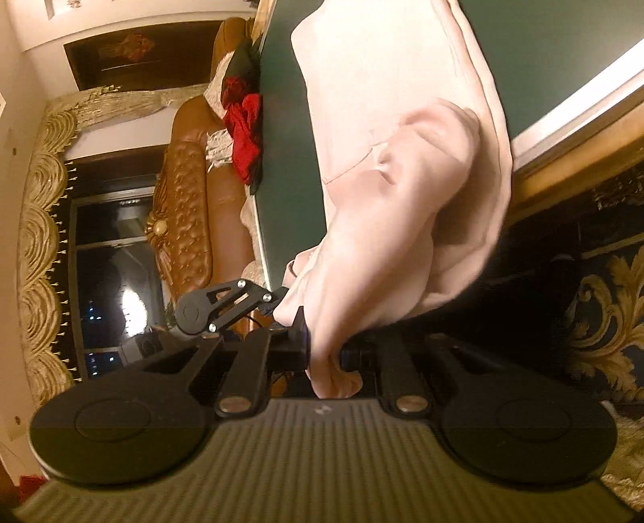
[request] Estimate the extra distance from the camera to the point at x=347, y=125 compared with the point at x=421, y=468.
[reply] 25.5 centimetres
[request] the depth at the point at x=85, y=281?
[reply] 247.4 centimetres
[request] So how far away from us is the point at x=457, y=93 in this picture?
[reply] 16.7 centimetres
